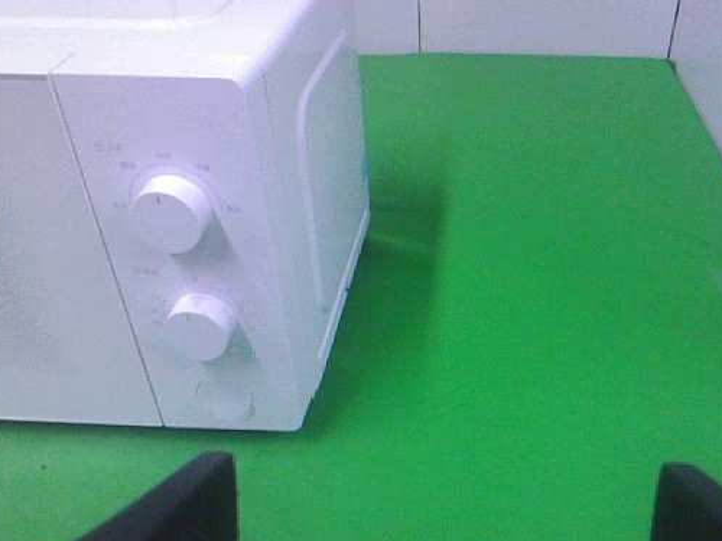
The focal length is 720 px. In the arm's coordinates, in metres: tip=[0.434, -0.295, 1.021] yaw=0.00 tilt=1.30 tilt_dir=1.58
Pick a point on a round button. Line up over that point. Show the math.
Round button: pixel (171, 209)
Going straight down, the gripper lands: below the image
Gap right in the image: about -0.137 m
Gap up in the image: about 0.245 m
Image right, in the arm's axes = (cos(yaw), sin(yaw)) = (cos(0.00), sin(0.00)) = (1.000, 0.000)
Image up, in the arm's axes = (-sin(yaw), cos(yaw)) = (0.000, 1.000)
Move = gap right * image right + gap up * image up = -0.137 * (1.000, 0.000) + 0.245 * (0.000, 1.000) = (-0.137, 0.245) m
Target = tip + move = (0.434, -0.295) + (-0.137, 0.245) = (0.297, -0.050) m
Length of the move = sqrt((-0.137)^2 + 0.245^2) = 0.281 m
Lined up to begin with (within 0.02 m)? 0.281 >= 0.02, so no
